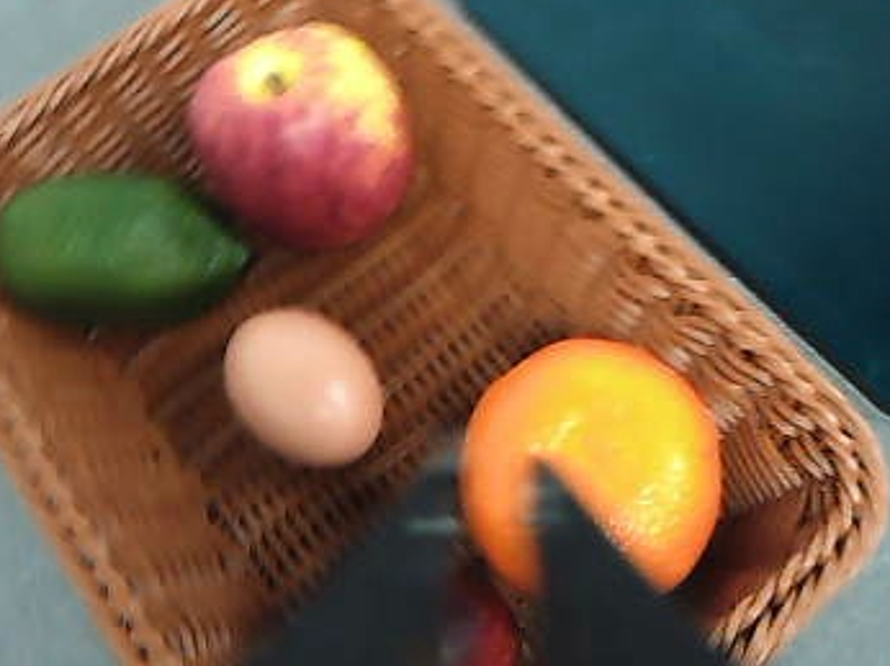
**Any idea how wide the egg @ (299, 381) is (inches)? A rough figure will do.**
The true width of the egg @ (299, 381) is 2 inches.

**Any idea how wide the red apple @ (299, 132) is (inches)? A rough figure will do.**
The true width of the red apple @ (299, 132) is 3 inches.

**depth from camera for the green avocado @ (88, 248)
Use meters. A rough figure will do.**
Looking through the camera, the green avocado @ (88, 248) is about 0.38 meters away.

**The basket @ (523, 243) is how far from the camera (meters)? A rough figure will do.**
From the viewpoint of this photo, the basket @ (523, 243) is 0.41 meters away.

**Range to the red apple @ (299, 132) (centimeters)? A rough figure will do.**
The red apple @ (299, 132) has a depth from the camera of 37 centimeters.

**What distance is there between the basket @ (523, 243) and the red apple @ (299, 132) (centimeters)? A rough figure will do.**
Straight-line distance, the basket @ (523, 243) to the red apple @ (299, 132): 9 centimeters.

